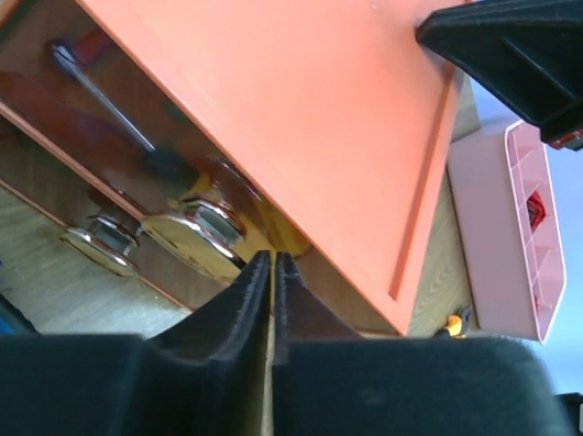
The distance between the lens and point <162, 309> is 256 mm.
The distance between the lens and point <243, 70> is 113 mm.
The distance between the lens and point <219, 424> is 56 mm.
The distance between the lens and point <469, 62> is 213 mm.
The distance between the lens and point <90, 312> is 224 mm.
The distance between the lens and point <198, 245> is 147 mm.
